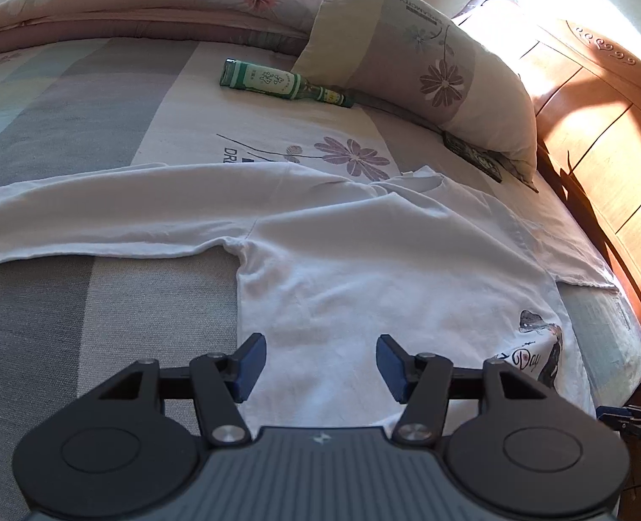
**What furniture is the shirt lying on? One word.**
Bed

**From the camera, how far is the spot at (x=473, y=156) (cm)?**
61.1 centimeters.

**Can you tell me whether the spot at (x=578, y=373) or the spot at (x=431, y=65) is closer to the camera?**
The spot at (x=578, y=373).

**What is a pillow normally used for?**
It supports the head while someone rests or sleeps.

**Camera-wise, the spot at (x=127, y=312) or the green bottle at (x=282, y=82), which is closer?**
The spot at (x=127, y=312).

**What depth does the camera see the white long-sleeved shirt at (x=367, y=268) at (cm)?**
28.6 centimeters.

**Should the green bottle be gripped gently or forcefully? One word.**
Gently

